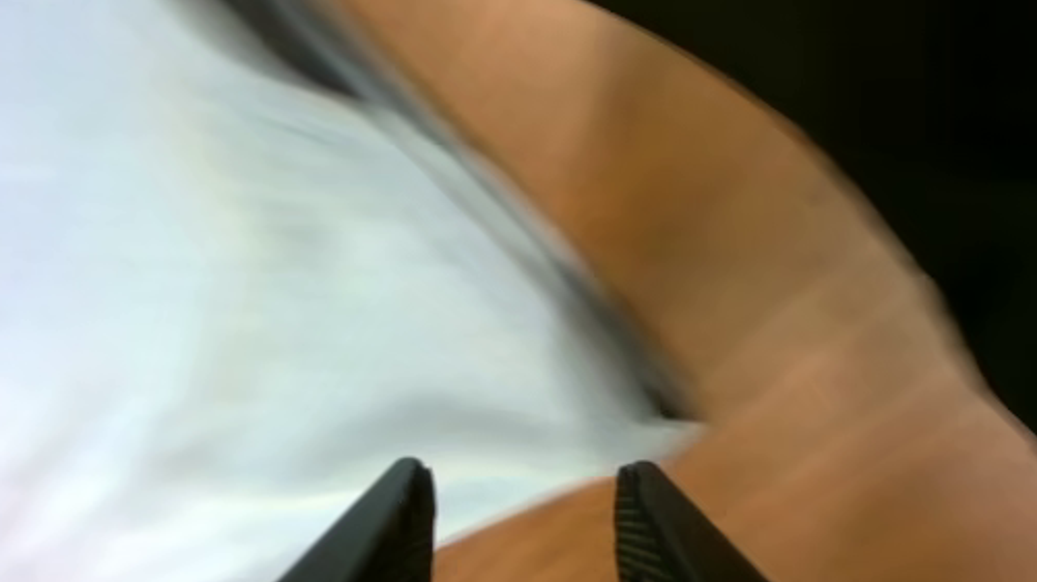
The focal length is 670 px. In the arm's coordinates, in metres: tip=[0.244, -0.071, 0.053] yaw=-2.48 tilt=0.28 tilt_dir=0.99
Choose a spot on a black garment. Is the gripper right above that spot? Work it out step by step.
Black garment: pixel (949, 17)
Where the gripper would land: (598, 274)
Offset right in the image ≈ 0.053 m
Offset up in the image ≈ 0.058 m
Image right, in the arm's axes = (cos(yaw), sin(yaw)) = (cos(-2.48), sin(-2.48)) = (-0.789, -0.614)
Image up, in the arm's axes = (-sin(yaw), cos(yaw)) = (0.614, -0.789)
Move = offset right × image right + offset up × image up = 0.053 × (-0.789, -0.614) + 0.058 × (0.614, -0.789) = (-0.006, -0.078) m
Goal = tip + move = (0.244, -0.071) + (-0.006, -0.078) = (0.238, -0.149) m
Length of the move = √((-0.006)² + (-0.078)²) = 0.078 m
Lined up (within 0.02 m)? 0.078 ≥ 0.02, so no
